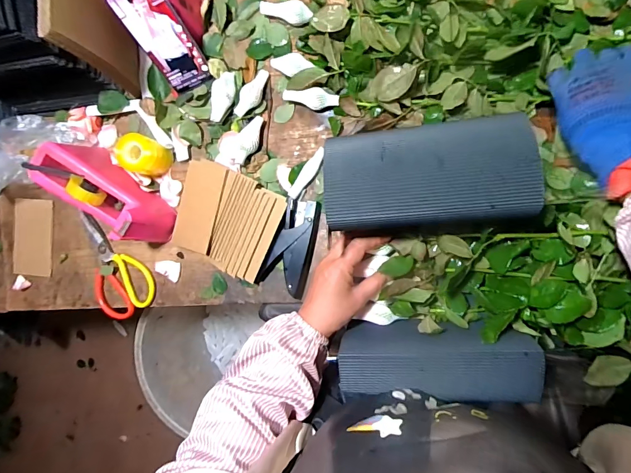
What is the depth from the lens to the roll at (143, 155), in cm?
60.0
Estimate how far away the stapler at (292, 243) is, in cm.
58.5
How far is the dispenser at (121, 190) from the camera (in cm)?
57.9
